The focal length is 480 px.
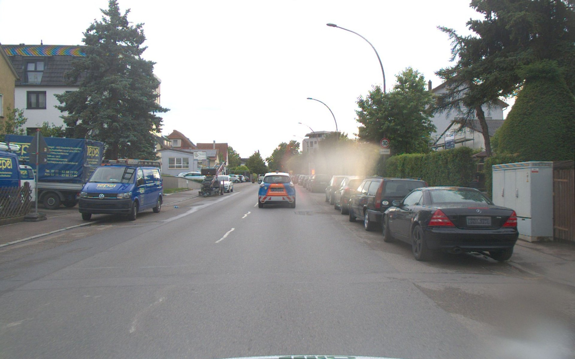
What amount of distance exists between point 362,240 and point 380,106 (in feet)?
60.9

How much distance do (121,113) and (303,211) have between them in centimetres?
1516

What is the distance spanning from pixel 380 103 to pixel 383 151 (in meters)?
2.69

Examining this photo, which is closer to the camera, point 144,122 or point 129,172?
point 129,172

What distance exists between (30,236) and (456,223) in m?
10.5

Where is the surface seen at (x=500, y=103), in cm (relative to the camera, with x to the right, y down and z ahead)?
(837, -278, 1941)

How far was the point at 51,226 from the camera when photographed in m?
15.0

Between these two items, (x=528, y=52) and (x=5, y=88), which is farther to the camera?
(x=5, y=88)

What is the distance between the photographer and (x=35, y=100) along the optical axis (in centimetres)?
3886

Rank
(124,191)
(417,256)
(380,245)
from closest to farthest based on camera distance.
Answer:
1. (417,256)
2. (380,245)
3. (124,191)

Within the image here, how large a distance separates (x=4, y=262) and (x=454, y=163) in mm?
13284

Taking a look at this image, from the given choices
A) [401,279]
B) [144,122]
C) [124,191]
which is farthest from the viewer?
[144,122]

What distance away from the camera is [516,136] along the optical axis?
12.8 metres

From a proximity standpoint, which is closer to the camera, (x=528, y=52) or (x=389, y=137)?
(x=528, y=52)

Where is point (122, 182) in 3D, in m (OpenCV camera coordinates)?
(-6.05, 0.19, 17.26)

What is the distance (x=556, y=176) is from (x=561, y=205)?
62 centimetres

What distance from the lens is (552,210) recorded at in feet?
35.0

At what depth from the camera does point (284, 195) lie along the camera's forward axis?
69.6 ft

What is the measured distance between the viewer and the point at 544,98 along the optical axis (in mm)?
12616

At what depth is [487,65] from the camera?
1683 cm

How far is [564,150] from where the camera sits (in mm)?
12427

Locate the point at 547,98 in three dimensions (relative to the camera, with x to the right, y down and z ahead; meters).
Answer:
(6.65, -1.93, 12.57)

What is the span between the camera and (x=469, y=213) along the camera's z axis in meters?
8.17
